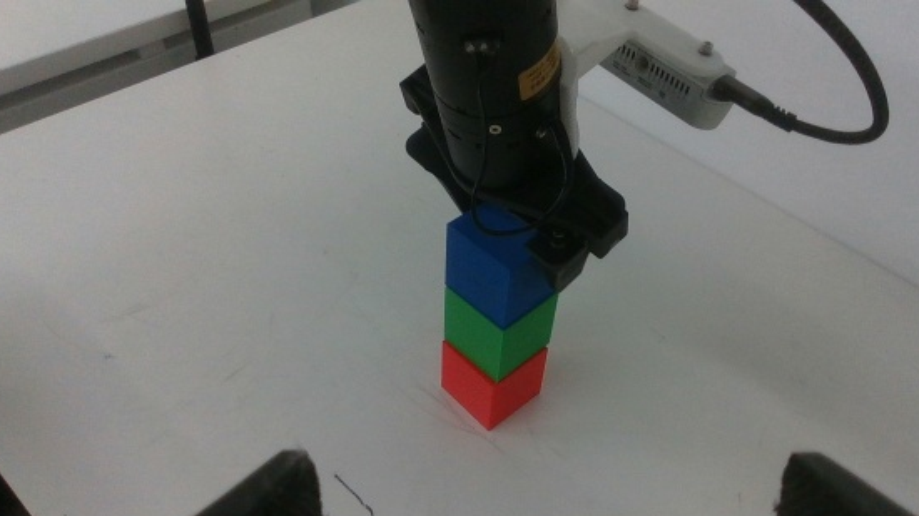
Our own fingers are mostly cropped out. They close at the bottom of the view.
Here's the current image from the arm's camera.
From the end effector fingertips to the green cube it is 33.3 cm.
